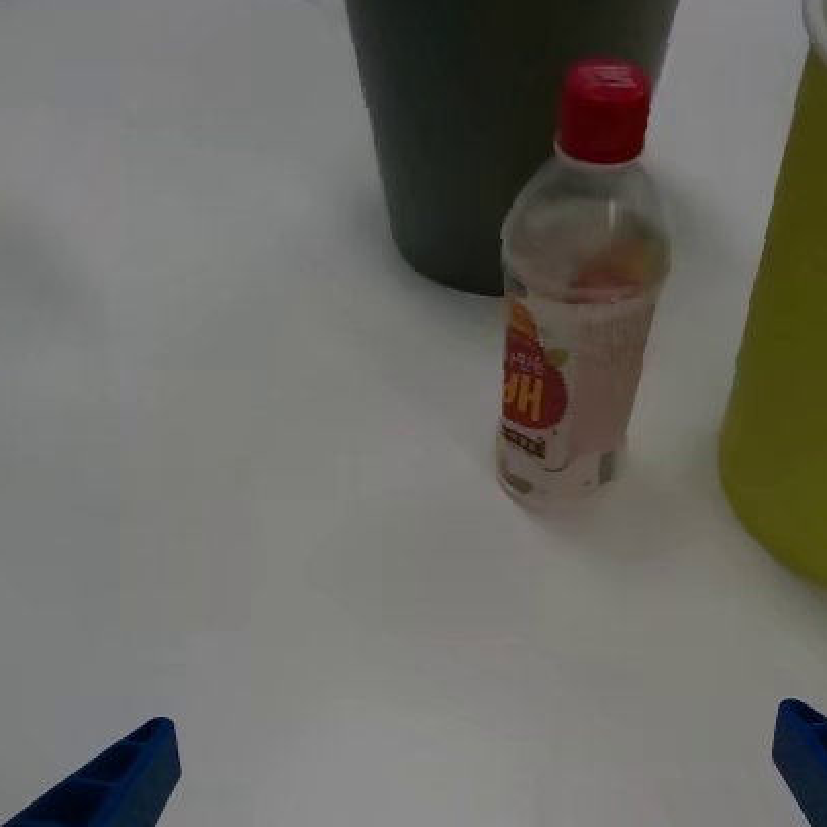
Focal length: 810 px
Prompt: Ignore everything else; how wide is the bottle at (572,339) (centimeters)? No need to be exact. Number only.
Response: 6

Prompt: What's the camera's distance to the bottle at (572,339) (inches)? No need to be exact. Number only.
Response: 13

